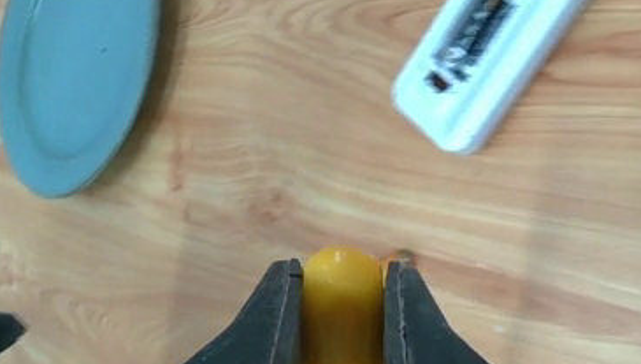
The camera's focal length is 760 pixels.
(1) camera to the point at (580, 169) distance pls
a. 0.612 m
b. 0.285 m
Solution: b
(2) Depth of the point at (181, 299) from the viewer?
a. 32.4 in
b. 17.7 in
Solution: b
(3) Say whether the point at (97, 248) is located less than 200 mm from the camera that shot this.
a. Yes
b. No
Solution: b
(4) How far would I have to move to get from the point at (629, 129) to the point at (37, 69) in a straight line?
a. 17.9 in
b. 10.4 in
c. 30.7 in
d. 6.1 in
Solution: a
